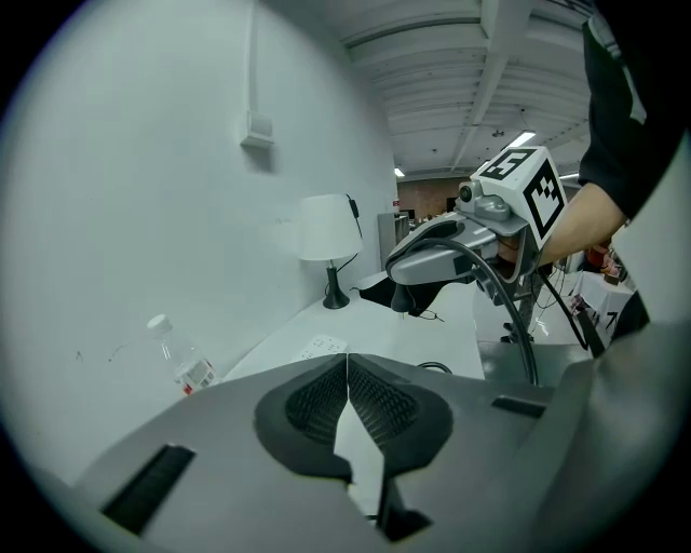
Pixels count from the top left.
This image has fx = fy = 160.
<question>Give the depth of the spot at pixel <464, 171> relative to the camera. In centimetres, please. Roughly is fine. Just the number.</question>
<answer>347</answer>
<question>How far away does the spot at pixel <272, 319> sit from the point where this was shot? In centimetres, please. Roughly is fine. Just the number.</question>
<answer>45</answer>
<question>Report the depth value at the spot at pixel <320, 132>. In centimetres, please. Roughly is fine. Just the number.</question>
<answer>54</answer>
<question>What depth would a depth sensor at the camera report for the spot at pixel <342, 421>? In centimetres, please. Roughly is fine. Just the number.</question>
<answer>21</answer>
